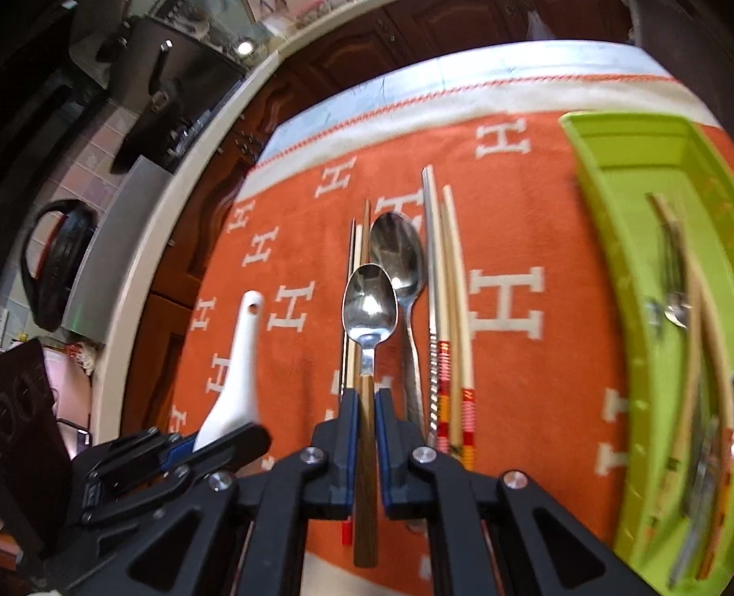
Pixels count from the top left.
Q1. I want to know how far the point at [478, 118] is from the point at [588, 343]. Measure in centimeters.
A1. 21.9 cm.

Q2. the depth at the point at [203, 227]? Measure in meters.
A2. 0.499 m.

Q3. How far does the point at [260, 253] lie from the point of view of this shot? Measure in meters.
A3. 0.322 m.

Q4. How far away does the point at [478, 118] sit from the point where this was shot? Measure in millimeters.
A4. 229 mm.

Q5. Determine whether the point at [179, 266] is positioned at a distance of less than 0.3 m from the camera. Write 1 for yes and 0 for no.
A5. 0

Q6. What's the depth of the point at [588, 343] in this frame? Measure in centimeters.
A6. 12.6 cm.

